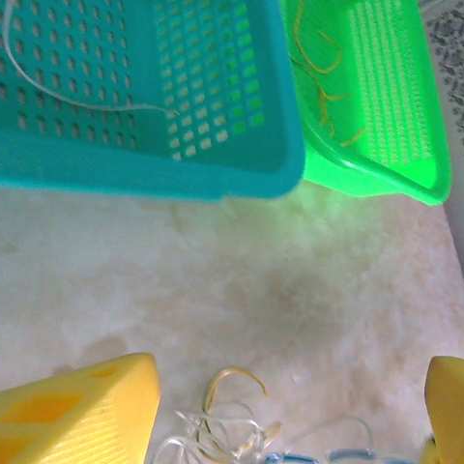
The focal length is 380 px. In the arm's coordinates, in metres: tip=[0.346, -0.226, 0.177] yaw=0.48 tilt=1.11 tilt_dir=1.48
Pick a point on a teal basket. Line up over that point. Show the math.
Teal basket: at (209, 60)
Spot straight below the gripper: (64, 382)
Error right in the picture ≈ 0.022 m
Error up in the picture ≈ 0.192 m
Picture right, in the arm's axes = (cos(yaw), sin(yaw)) = (cos(0.48), sin(0.48)) = (0.887, 0.462)
Picture up, in the arm's axes = (-sin(yaw), cos(yaw)) = (-0.462, 0.887)
Move = error right × picture right + error up × picture up = 0.022 × (0.887, 0.462) + 0.192 × (-0.462, 0.887) = (-0.069, 0.180) m
Target = tip + move = (0.346, -0.226) + (-0.069, 0.180) = (0.277, -0.046) m
Distance to move = √((-0.069)² + 0.180²) = 0.193 m
Lined up already (within 0.02 m)? 0.193 ≥ 0.02, so no
